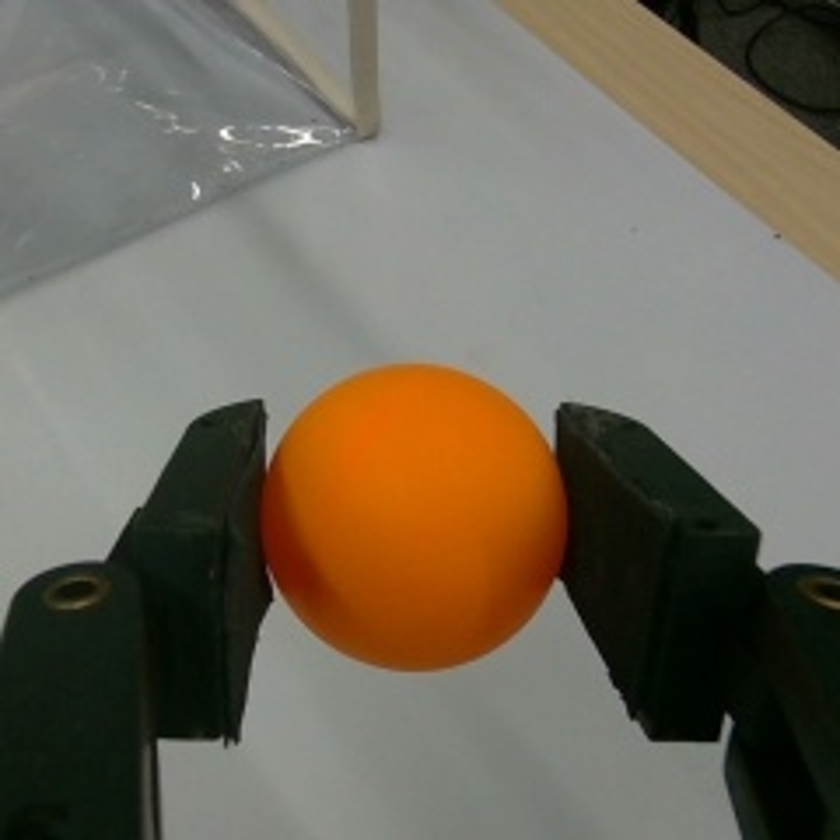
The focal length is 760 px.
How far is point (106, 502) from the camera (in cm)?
22.8
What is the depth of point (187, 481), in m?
0.081
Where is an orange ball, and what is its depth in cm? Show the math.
Location: (414, 495)
Edges: (414, 365), (414, 670)
Span in pixels = 670 − 365 = 305 px
Actual span ≈ 3.4 cm
Depth = focal length × actual span ÷ span in pixels = 760 × 3.4 ÷ 305 = 8.5 cm
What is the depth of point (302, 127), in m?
0.314
